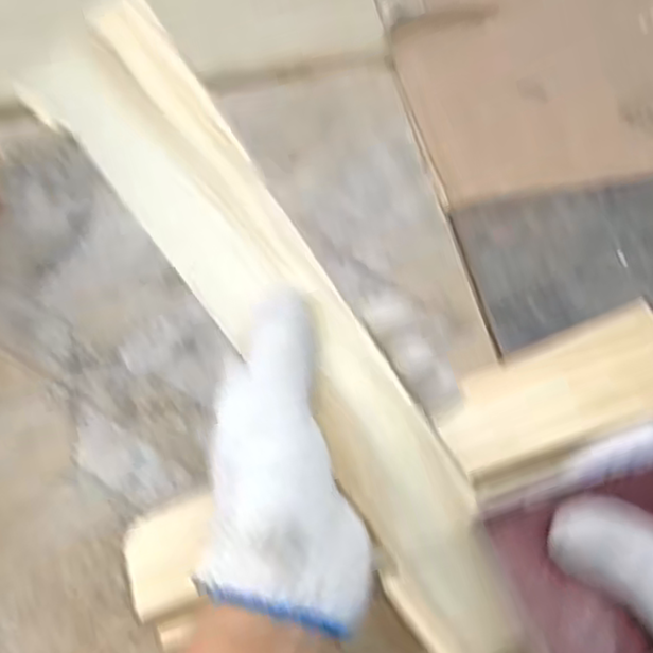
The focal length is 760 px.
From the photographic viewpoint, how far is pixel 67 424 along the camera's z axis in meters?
0.524

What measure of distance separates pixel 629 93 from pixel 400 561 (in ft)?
1.839

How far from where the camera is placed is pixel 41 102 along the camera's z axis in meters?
0.379

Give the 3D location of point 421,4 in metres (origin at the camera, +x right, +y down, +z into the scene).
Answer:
(0.098, -0.331, 0.766)

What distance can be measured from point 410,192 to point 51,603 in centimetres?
39.3

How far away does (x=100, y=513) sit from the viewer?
492mm

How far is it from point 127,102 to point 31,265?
0.271 m

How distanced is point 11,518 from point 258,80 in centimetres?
42.6

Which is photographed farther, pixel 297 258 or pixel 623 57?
pixel 623 57

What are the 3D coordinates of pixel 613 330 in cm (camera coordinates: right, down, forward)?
(19.3, 0.2, 49.9)

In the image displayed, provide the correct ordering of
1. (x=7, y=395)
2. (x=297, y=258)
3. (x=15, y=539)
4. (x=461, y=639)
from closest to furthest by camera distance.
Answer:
(x=461, y=639) < (x=297, y=258) < (x=15, y=539) < (x=7, y=395)

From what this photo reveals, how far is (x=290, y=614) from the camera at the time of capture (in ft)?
0.940

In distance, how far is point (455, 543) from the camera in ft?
1.015

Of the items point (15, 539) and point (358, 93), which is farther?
point (358, 93)

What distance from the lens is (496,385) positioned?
50.5 centimetres

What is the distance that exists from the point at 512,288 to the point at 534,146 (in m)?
0.173

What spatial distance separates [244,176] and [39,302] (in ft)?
0.971

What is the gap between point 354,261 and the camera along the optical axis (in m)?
0.591

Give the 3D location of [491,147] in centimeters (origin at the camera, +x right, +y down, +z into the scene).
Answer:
(14.8, -16.0, 66.7)

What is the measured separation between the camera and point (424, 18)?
29.04 inches

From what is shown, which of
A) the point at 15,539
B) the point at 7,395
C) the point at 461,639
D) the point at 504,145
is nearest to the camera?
the point at 461,639

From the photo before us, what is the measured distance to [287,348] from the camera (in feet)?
1.038
